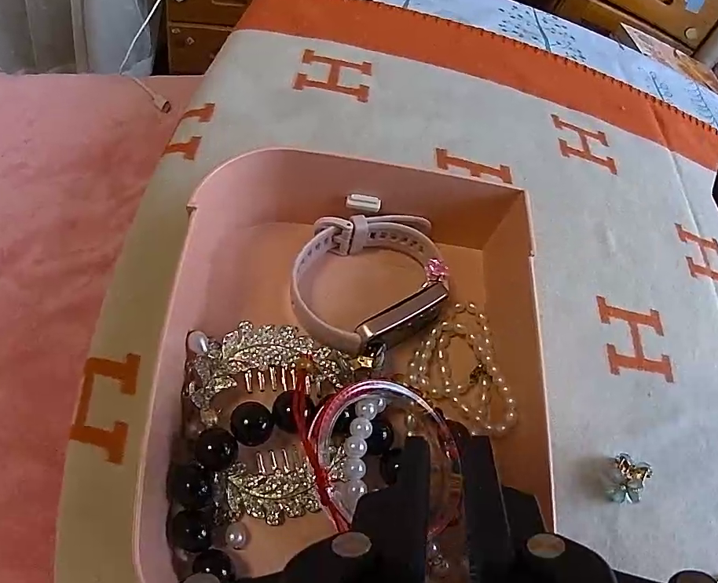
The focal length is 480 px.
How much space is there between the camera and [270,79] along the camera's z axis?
27.2 cm

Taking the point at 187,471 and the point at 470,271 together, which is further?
the point at 470,271

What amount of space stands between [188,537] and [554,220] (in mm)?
238

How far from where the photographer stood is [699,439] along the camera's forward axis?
202mm

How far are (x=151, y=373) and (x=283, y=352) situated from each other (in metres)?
0.058

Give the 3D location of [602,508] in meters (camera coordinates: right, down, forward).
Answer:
(0.106, 0.096, 0.178)

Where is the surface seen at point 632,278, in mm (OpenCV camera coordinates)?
(155, -10, 245)

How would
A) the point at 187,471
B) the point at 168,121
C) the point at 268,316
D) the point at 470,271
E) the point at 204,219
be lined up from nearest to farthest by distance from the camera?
1. the point at 187,471
2. the point at 204,219
3. the point at 268,316
4. the point at 470,271
5. the point at 168,121

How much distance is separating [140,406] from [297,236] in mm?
100

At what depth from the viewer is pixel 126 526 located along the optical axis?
0.495ft

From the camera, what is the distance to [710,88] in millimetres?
652

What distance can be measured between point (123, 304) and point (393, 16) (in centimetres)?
28.5

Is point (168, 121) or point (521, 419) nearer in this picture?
point (521, 419)

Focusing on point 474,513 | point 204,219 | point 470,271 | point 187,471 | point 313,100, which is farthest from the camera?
point 313,100

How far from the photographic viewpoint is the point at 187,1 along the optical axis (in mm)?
910

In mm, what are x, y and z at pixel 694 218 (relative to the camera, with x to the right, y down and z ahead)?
(238, -59, 286)

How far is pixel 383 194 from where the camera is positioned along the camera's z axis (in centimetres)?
20.3

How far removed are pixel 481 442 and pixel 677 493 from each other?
159 mm

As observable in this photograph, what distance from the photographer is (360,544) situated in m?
0.077

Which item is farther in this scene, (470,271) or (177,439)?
(470,271)

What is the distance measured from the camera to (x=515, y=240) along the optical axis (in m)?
0.193

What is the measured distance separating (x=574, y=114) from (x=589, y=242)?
121 millimetres

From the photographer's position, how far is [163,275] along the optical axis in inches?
7.97
